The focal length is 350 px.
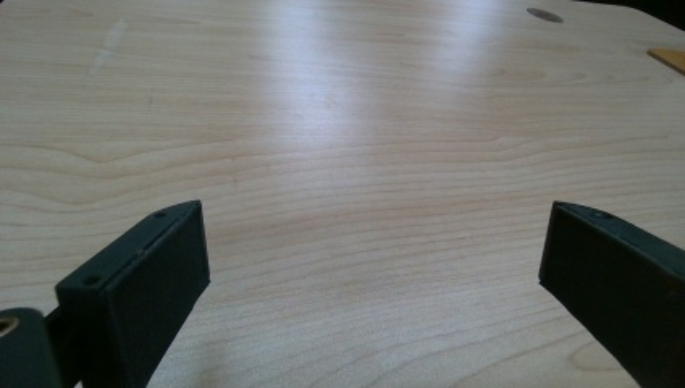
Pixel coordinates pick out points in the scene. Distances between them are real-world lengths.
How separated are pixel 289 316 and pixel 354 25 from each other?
0.28m

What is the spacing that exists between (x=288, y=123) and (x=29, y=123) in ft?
0.40

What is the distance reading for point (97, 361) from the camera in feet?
0.19

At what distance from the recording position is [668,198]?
0.695 ft

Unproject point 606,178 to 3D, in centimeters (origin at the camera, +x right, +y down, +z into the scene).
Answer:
(16.3, -1.0, 21.5)

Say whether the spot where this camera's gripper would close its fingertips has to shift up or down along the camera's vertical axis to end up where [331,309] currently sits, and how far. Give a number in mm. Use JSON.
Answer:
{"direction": "down", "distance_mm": 35}

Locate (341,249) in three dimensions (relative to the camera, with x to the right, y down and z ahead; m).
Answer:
(0.000, 0.023, 0.146)

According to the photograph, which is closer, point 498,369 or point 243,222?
point 498,369

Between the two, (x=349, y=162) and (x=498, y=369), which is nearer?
(x=498, y=369)

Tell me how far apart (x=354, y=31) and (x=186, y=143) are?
198 millimetres

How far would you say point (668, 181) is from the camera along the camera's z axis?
0.23 m

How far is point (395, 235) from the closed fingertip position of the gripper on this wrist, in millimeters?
46

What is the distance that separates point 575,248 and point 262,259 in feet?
0.34

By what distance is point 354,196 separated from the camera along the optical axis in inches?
6.65

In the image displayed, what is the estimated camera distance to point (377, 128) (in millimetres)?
211

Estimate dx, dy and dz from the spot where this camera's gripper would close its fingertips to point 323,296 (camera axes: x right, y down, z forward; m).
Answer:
(-0.017, 0.031, 0.017)

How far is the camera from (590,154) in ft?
0.76

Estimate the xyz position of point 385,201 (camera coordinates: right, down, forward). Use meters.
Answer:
(0.021, 0.003, 0.170)

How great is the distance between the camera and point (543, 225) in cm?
17.7

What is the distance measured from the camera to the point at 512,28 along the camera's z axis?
39.5 cm

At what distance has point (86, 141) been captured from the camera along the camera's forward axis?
0.538 ft

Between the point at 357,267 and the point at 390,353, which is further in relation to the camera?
the point at 357,267

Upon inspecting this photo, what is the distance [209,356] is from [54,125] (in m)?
0.14

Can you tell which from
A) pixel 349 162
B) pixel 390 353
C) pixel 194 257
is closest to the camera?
pixel 194 257

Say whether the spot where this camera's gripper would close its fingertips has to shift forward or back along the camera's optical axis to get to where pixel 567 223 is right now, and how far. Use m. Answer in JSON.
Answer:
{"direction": "back", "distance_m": 0.029}

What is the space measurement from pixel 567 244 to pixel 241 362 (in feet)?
0.33

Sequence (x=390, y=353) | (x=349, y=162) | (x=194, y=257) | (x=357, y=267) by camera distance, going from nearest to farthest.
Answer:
(x=194, y=257) < (x=390, y=353) < (x=357, y=267) < (x=349, y=162)
